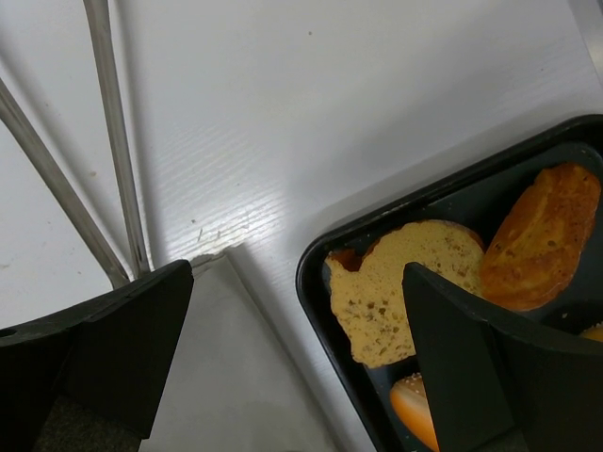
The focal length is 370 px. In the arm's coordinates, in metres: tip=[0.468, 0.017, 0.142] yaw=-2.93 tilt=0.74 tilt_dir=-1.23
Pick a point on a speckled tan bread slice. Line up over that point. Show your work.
Speckled tan bread slice: at (367, 298)
Where the gripper would land: (322, 226)
Error right in the image: about 0.033 m
Error up in the image: about -0.046 m
Image right, in the arm's axes = (cos(yaw), sin(yaw)) = (cos(-2.93), sin(-2.93)) = (-0.978, -0.210)
Image up, in the arm's axes = (-sin(yaw), cos(yaw)) = (0.210, -0.978)
Move = error right * image right + error up * image up = 0.033 * (-0.978, -0.210) + (-0.046) * (0.210, -0.978) = (-0.042, 0.038) m
Target = tip + move = (0.468, 0.017) + (-0.042, 0.038) = (0.426, 0.055) m
Distance to move = sqrt((-0.042)^2 + 0.038^2) = 0.057 m
Lined up before moving (within 0.02 m)? 0.057 >= 0.02, so no
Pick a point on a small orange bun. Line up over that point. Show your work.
Small orange bun: at (407, 395)
Where the gripper would land: (322, 226)
Error right in the image: about 0.062 m
Error up in the image: about -0.112 m
Image right, in the arm's axes = (cos(yaw), sin(yaw)) = (cos(-2.93), sin(-2.93)) = (-0.978, -0.210)
Image up, in the arm's axes = (-sin(yaw), cos(yaw)) = (0.210, -0.978)
Move = error right * image right + error up * image up = 0.062 * (-0.978, -0.210) + (-0.112) * (0.210, -0.978) = (-0.084, 0.097) m
Target = tip + move = (0.468, 0.017) + (-0.084, 0.097) = (0.384, 0.114) m
Distance to move = sqrt((-0.084)^2 + 0.097^2) = 0.128 m
Lined up before moving (within 0.02 m)? 0.128 >= 0.02, so no
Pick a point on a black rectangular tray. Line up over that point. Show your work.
Black rectangular tray: at (476, 197)
Where the gripper would land: (322, 226)
Error right in the image: about 0.106 m
Error up in the image: about 0.022 m
Image right, in the arm's axes = (cos(yaw), sin(yaw)) = (cos(-2.93), sin(-2.93)) = (-0.978, -0.210)
Image up, in the arm's axes = (-sin(yaw), cos(yaw)) = (0.210, -0.978)
Move = error right * image right + error up * image up = 0.106 * (-0.978, -0.210) + 0.022 * (0.210, -0.978) = (-0.099, -0.044) m
Target = tip + move = (0.468, 0.017) + (-0.099, -0.044) = (0.369, -0.027) m
Distance to move = sqrt((-0.099)^2 + (-0.044)^2) = 0.108 m
Lined up before moving (within 0.02 m)? 0.108 >= 0.02, so no
